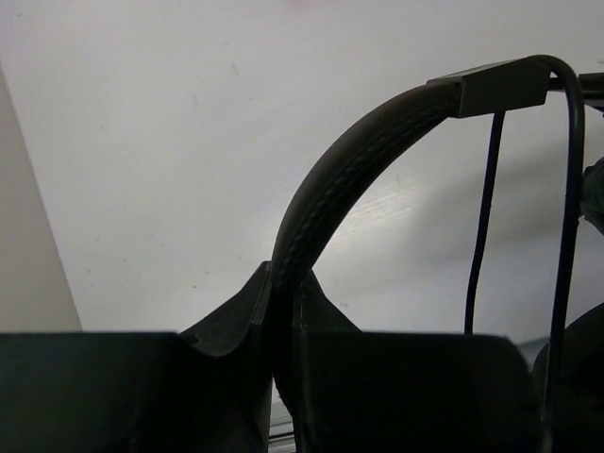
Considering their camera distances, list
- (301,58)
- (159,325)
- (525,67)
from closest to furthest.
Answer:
(525,67) → (301,58) → (159,325)

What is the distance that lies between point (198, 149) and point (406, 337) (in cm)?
45.0

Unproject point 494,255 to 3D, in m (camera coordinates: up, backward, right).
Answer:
(-0.023, -0.340, 0.177)

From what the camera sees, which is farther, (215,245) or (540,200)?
(215,245)

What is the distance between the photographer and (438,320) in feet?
1.18

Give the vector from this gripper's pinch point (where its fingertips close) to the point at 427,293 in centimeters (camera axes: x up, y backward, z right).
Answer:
(-4.6, -21.3, 12.9)

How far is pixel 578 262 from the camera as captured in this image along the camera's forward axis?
31.7cm

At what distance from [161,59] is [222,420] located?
502mm

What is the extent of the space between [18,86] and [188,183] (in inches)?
13.90

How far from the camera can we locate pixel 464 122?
0.34 m

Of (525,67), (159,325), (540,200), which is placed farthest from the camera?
(159,325)

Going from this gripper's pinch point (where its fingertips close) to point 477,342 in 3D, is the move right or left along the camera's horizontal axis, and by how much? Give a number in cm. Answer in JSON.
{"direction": "right", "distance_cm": 2.2}

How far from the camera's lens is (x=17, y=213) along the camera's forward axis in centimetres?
51.8

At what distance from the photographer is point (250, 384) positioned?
0.06 metres

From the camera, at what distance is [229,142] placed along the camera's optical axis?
434 mm

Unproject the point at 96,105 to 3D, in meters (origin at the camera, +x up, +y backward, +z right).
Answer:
(0.172, -0.506, -0.283)

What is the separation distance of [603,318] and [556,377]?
0.129ft

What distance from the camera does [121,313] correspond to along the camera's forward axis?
504 millimetres

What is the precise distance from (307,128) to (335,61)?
0.244 ft

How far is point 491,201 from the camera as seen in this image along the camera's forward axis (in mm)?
335

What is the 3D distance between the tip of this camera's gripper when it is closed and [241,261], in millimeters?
293

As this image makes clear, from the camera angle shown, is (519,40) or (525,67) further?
(519,40)

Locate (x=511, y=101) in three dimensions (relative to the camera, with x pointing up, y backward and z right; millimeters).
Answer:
(36, -103, 59)

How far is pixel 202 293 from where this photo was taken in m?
0.46

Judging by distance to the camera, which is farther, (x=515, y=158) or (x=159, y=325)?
(x=159, y=325)

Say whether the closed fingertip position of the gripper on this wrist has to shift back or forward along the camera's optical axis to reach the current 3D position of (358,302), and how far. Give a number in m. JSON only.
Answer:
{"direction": "forward", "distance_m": 0.238}

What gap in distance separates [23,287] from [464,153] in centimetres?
56.3
